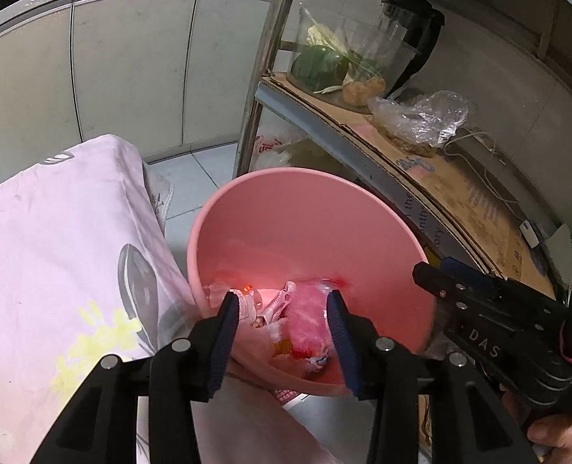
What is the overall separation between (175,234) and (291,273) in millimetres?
532

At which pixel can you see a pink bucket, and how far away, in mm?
(306,218), 306 mm

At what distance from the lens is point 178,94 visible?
74.7 centimetres

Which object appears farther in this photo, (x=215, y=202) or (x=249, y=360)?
(x=215, y=202)

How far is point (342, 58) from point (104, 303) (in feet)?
1.49

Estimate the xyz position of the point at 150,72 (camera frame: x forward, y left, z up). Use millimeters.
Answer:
(611, 442, 525)

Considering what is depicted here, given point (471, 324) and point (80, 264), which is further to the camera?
point (80, 264)

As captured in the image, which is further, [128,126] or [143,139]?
[143,139]

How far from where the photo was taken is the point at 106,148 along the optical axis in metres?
0.21

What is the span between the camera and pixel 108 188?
0.18 m

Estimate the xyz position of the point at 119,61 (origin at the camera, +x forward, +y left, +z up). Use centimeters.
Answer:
(50.9, 50.7, 52.6)

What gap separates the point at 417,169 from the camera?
293mm

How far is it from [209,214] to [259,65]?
0.36 meters

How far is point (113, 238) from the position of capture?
0.16m

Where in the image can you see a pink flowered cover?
(54, 252)

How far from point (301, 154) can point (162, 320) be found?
17.19 inches

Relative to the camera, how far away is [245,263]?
33.3 cm

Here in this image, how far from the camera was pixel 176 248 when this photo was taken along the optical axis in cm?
73.1

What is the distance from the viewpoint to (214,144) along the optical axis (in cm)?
105.4
